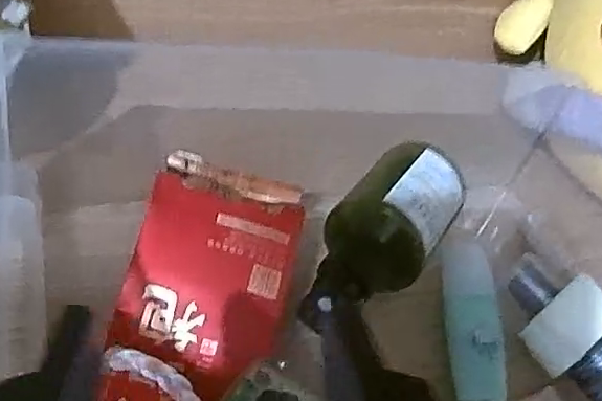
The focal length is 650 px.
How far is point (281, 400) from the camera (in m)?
0.188
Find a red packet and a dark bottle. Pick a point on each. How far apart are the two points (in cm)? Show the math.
Red packet: pixel (215, 270), depth ≈ 21.6 cm
Dark bottle: pixel (387, 218), depth ≈ 22.4 cm
Difference across the image ≈ 6.4 cm
Depth difference = 22.4 - 21.6 = 0.8 cm
Distance = sqrt(difference across the image^2 + depth difference^2) = sqrt(6.4^2 + 0.8^2) = 6.4 cm
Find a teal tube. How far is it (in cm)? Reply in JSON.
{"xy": [471, 333], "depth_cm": 22.5}
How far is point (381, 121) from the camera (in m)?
0.264
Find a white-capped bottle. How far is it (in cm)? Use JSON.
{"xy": [581, 333], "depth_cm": 21.1}
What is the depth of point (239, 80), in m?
0.231
